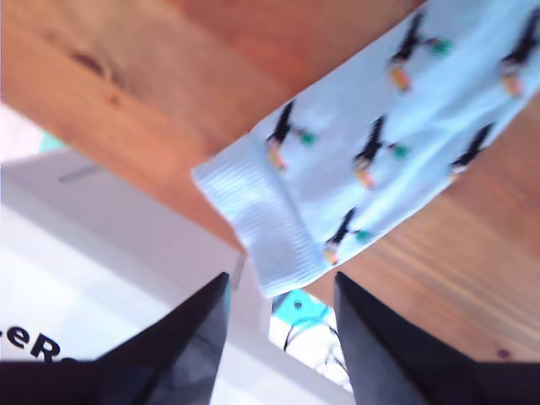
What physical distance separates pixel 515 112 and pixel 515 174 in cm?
3.6

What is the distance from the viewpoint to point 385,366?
0.09 metres

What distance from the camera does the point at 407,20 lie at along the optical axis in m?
0.15

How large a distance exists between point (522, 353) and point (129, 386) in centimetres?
22.0

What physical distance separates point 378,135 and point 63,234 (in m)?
0.18

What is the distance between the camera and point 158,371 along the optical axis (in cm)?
7.3

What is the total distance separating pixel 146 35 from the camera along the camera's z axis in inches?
6.79

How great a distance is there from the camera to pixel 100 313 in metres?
0.21

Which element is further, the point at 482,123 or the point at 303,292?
the point at 303,292

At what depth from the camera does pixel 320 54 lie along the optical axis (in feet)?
0.54

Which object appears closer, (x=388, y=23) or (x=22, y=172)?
(x=388, y=23)

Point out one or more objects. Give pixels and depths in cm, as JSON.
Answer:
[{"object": "light blue bird sock", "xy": [380, 144], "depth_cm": 16.1}]

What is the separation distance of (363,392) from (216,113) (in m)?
0.13

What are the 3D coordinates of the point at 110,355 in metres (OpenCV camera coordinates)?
(-0.034, 0.031, 0.079)

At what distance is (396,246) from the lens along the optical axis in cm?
19.4

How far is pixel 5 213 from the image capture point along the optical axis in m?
0.21

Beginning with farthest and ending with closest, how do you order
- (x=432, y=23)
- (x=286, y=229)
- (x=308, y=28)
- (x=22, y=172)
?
(x=22, y=172)
(x=286, y=229)
(x=308, y=28)
(x=432, y=23)

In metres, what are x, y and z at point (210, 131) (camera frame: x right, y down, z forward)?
(-0.032, -0.036, 0.185)
